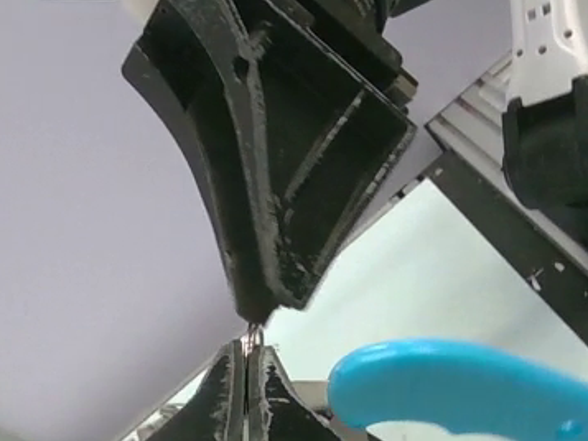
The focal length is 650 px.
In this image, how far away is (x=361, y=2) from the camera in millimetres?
267

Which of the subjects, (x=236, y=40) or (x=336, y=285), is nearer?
(x=236, y=40)

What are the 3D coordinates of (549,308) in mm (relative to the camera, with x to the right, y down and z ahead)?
(211, 73, 539)

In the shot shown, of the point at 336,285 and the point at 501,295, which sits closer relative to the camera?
the point at 501,295

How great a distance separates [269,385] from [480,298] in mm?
514

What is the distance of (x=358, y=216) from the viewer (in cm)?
24.0

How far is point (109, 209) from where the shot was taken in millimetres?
759

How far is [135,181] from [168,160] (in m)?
0.047

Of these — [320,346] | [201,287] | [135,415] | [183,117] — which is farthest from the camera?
[135,415]

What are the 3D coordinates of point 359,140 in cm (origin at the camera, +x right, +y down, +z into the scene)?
(2.4, -2.9, 24.4)

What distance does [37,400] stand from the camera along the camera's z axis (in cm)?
86.9

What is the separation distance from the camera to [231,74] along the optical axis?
0.231 meters

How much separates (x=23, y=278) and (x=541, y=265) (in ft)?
1.928

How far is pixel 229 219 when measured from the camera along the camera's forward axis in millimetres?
239

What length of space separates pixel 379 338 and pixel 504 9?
1.335 feet

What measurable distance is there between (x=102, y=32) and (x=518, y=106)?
0.415m

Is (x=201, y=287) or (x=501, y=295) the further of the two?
(x=201, y=287)

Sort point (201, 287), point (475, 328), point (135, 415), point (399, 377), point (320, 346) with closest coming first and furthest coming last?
point (399, 377)
point (475, 328)
point (320, 346)
point (201, 287)
point (135, 415)

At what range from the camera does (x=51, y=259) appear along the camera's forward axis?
2.534 feet

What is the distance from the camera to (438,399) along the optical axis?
0.153 m

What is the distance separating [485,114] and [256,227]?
58.4 cm

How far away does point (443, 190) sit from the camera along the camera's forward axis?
72.7cm

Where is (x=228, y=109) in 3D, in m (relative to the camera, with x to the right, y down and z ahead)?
(-0.025, -0.042, 0.250)
